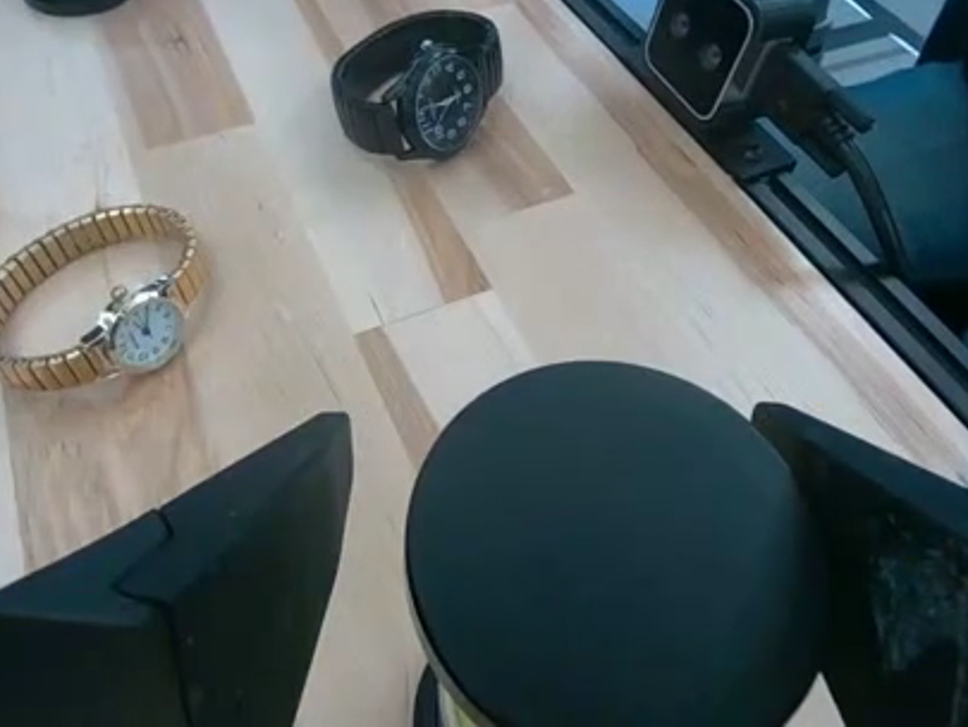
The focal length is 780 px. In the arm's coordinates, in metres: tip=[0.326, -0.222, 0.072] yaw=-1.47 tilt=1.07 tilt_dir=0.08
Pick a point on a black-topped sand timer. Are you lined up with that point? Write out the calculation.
Black-topped sand timer: pixel (601, 536)
Spot straight below the gripper: (559, 438)
Gap right in the image ≈ 0.001 m
Gap up in the image ≈ -0.023 m
Image right, in the arm's axes = (cos(yaw), sin(yaw)) = (cos(-1.47), sin(-1.47)) = (0.101, -0.995)
Image up, in the arm's axes = (-sin(yaw), cos(yaw)) = (0.995, 0.101)
Move = gap right × image right + gap up × image up = 0.001 × (0.101, -0.995) + (-0.023) × (0.995, 0.101) = (-0.023, -0.003) m
Target = tip + move = (0.326, -0.222) + (-0.023, -0.003) = (0.303, -0.225) m
Length of the move = √((-0.023)² + (-0.003)²) = 0.023 m
Lined up (within 0.02 m)? 0.023 ≥ 0.02, so no
